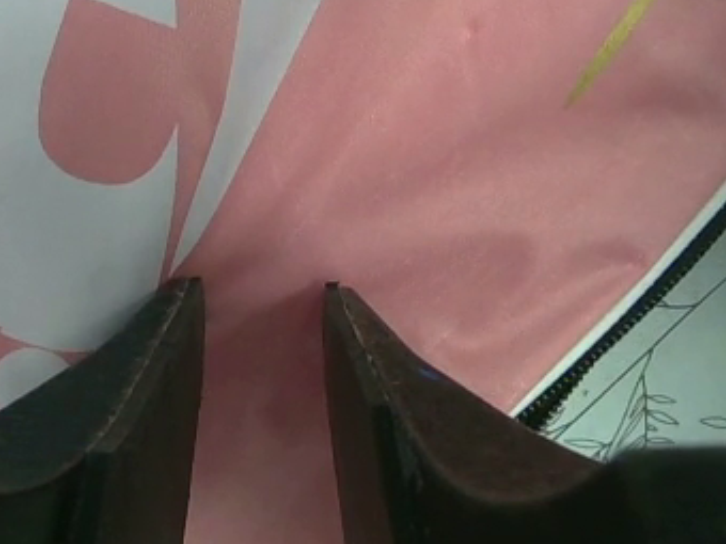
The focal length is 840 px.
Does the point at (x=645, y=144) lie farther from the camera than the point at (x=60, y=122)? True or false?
true

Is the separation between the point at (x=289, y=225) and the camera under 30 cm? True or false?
true

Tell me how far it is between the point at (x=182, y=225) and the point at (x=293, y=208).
My estimate is 1.9 cm.

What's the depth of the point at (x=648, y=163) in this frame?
15.4 cm from the camera.

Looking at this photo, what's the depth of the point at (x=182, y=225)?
The point at (x=182, y=225) sits about 14.0 cm away.

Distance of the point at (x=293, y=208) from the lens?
The camera is 14.4 cm from the point at (x=293, y=208).

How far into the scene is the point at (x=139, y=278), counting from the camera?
Around 14.1 cm.

